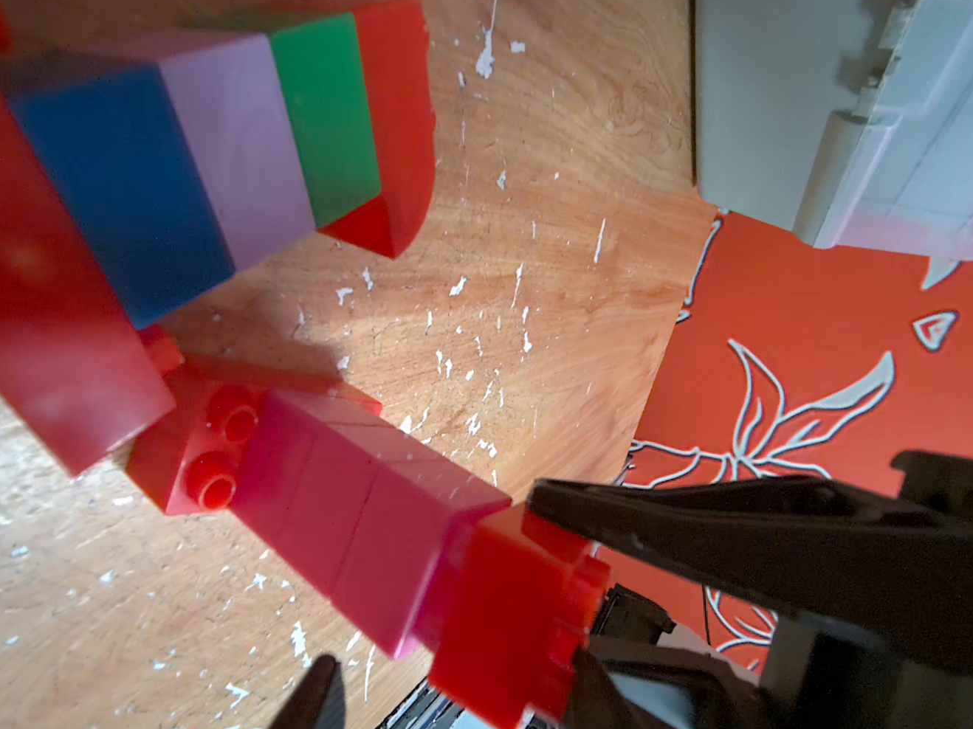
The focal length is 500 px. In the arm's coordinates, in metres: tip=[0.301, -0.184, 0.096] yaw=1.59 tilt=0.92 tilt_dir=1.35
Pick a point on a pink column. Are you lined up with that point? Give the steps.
Pink column: at (356, 519)
Spot straight below the gripper: (444, 676)
Gap right in the image ≈ 0.006 m, ignoring height (the point only appears left of the landing spot because of the viewpoint)
Gap up in the image ≈ 0.017 m
Image right, in the arm's axes = (cos(yaw), sin(yaw)) = (cos(1.59), sin(1.59)) = (-0.019, 1.000)
Image up, in the arm's axes = (-sin(yaw), cos(yaw)) = (-1.000, -0.019)
Move = gap right × image right + gap up × image up = 0.006 × (-0.019, 1.000) + 0.017 × (-1.000, -0.019) = (-0.017, 0.006) m
Target = tip + move = (0.301, -0.184) + (-0.017, 0.006) = (0.284, -0.178) m
Distance to move = √((-0.017)² + 0.006²) = 0.018 m
Lined up (within 0.02 m)? 0.018 < 0.02, so yes
